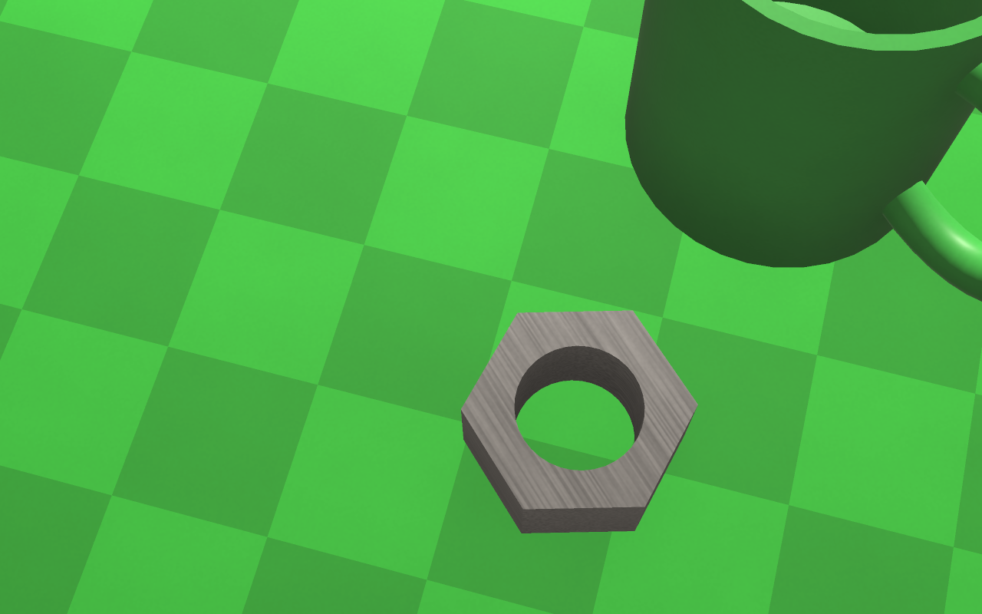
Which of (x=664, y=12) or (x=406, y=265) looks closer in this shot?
(x=664, y=12)

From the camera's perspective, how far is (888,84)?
21.9 cm

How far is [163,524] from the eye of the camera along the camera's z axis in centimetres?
26.7

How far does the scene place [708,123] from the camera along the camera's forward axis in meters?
0.248

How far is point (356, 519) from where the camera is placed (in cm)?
26.7

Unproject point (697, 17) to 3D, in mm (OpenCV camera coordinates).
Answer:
(35, -48, 227)

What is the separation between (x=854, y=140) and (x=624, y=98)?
0.076 metres

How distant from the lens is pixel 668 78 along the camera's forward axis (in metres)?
0.252

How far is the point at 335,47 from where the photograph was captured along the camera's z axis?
1.009 ft

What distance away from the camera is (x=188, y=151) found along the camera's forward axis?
11.73 inches

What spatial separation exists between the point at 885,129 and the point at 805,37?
0.101ft

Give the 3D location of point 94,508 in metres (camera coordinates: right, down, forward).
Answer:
(-0.078, 0.040, 0.268)

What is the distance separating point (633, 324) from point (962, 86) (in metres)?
0.074

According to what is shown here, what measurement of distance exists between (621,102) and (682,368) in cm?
6.3

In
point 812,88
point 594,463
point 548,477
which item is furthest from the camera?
point 594,463

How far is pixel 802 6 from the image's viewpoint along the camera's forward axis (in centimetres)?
30.6

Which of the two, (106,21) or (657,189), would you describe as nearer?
(657,189)

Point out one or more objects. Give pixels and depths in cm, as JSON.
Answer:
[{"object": "nut", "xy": [600, 362], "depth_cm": 26.5}]
